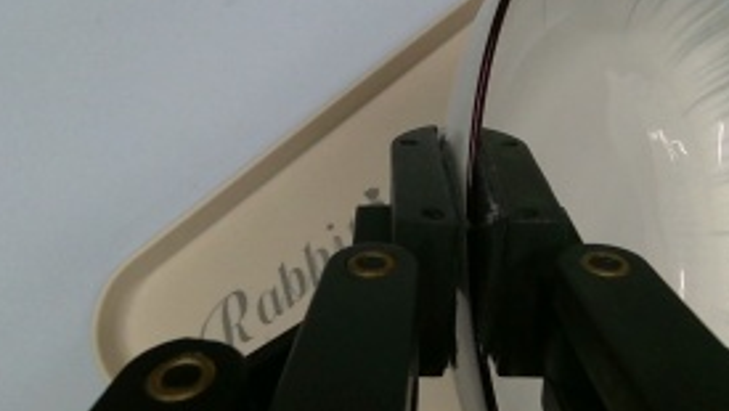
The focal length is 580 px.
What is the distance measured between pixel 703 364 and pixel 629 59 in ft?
0.46

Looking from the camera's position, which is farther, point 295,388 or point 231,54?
point 231,54

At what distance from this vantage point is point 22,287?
258 mm

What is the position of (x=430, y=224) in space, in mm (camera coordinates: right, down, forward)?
(10, 3, 83)

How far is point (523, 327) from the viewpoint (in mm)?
81

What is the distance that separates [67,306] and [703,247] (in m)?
0.25

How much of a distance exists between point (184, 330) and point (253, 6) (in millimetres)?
150

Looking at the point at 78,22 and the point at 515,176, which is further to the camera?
the point at 78,22

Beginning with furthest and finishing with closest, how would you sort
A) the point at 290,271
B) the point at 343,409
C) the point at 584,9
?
the point at 290,271
the point at 584,9
the point at 343,409

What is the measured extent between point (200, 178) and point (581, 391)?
21.8 cm

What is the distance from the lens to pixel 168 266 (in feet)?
0.83

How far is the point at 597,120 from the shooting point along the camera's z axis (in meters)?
0.17

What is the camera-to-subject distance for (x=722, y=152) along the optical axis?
0.610ft

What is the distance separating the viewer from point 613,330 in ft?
0.20

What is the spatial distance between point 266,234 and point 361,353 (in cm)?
19.5

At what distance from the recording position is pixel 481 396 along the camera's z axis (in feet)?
0.29

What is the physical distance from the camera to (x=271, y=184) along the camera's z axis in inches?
10.05

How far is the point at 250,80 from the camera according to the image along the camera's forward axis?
0.880 feet

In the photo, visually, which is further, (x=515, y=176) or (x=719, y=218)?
(x=719, y=218)

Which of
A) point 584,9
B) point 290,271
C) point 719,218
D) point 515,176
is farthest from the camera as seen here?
point 290,271

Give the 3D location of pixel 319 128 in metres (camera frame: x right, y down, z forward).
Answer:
(-0.019, -0.034, 0.253)

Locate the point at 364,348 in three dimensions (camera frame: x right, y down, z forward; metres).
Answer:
(0.000, 0.015, 0.061)

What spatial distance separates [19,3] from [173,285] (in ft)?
0.52
